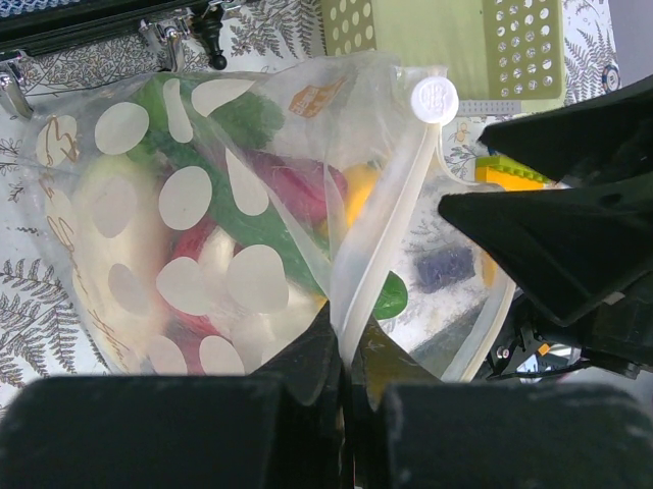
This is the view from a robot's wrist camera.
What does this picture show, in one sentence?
A black gripper is at a clear zip bag with white spots that holds colourful vegetable-like items, on a surface with a leafy print.
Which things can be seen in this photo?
A clear spotted zip bag, colourful vegetable-like items, a green basket with holes, a leaf-patterned surface and black gripper fingers.
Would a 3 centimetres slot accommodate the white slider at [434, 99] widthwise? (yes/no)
Yes.
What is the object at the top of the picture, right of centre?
A green plastic basket with holes
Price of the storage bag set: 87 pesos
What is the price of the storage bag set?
87 pesos
